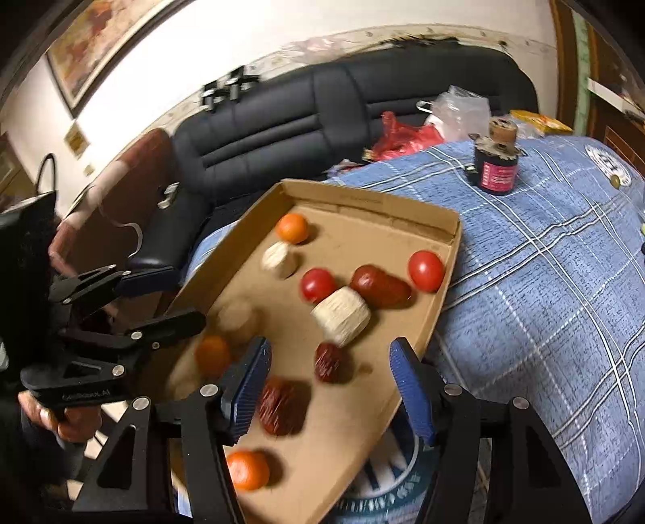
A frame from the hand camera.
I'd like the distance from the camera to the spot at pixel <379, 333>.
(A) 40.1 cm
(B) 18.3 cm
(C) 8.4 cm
B

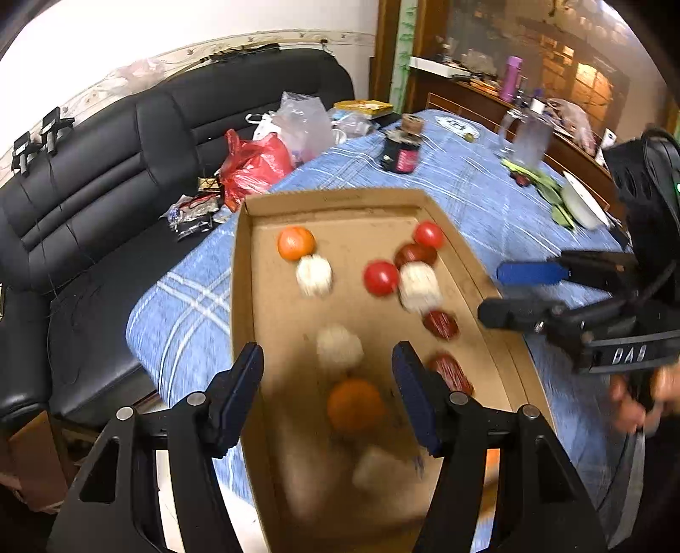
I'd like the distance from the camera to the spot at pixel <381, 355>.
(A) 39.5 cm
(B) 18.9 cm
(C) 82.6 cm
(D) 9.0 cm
B

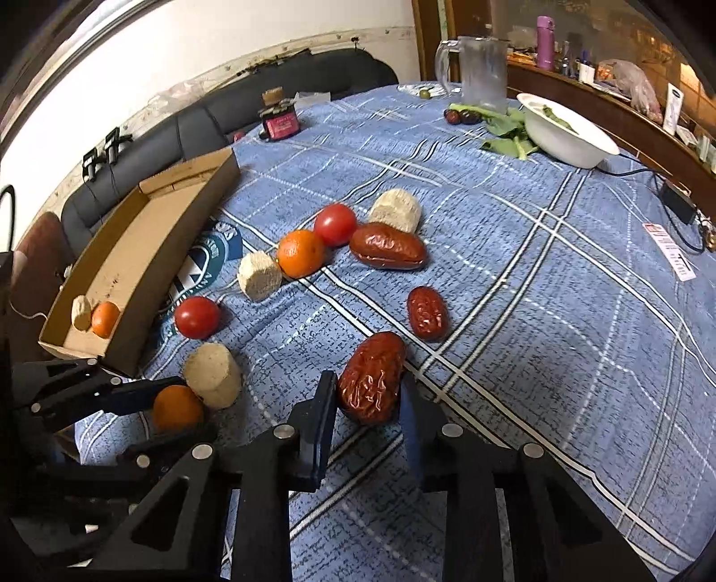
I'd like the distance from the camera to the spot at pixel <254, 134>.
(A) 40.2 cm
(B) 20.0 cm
A

